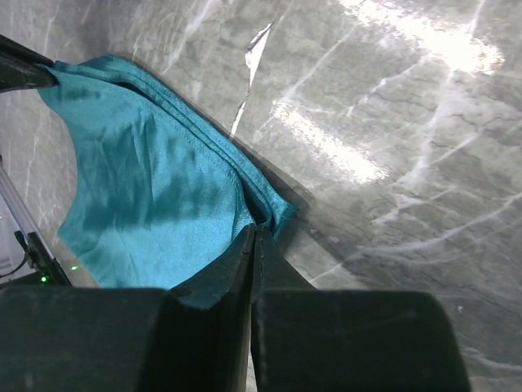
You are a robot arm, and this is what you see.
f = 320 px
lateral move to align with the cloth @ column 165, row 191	6.7 cm to the left
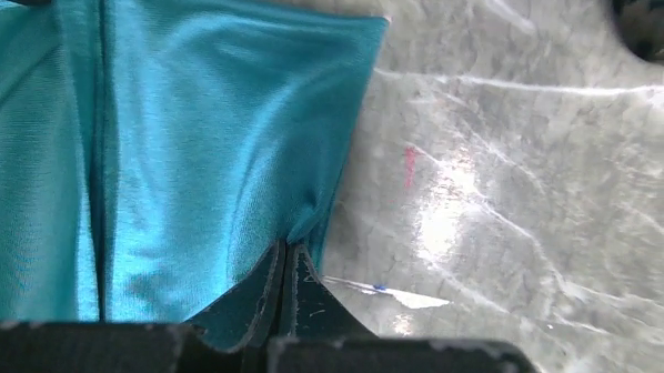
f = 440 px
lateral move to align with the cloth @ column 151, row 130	4.8 cm to the left
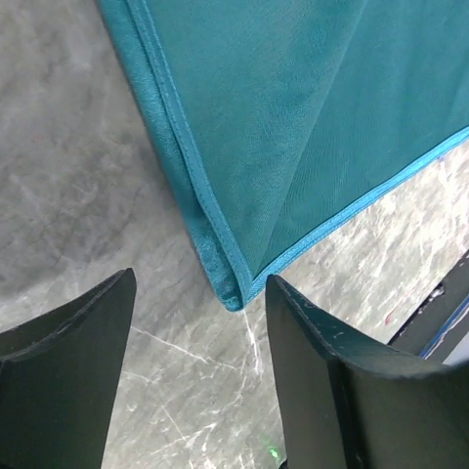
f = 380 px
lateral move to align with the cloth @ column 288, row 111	3.9 cm to the right
